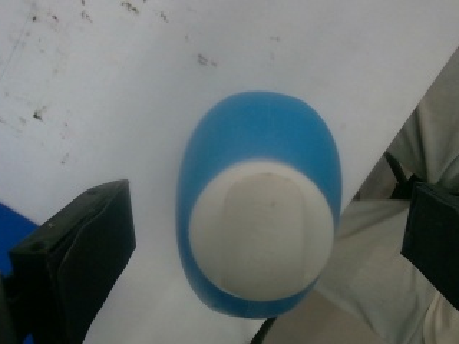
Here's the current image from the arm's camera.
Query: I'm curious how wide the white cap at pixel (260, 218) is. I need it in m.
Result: ~0.033 m
